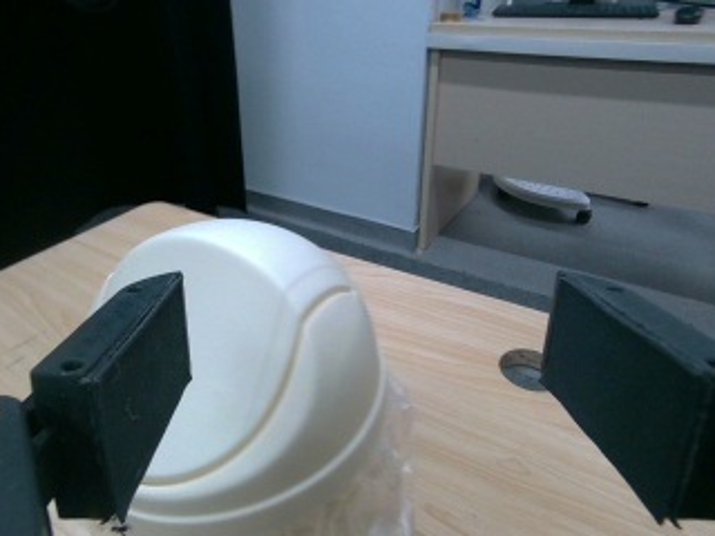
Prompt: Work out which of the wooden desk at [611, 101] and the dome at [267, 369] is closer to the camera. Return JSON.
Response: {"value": "dome"}

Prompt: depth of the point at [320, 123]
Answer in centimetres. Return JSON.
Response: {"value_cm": 156}

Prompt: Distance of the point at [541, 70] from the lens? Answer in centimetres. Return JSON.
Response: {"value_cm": 124}

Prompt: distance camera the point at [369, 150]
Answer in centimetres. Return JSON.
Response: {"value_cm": 154}

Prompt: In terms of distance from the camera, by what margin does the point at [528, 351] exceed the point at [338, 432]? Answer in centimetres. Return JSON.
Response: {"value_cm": 26}

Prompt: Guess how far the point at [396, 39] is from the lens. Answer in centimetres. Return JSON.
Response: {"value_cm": 133}

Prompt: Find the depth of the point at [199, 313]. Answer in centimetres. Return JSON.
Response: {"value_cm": 17}

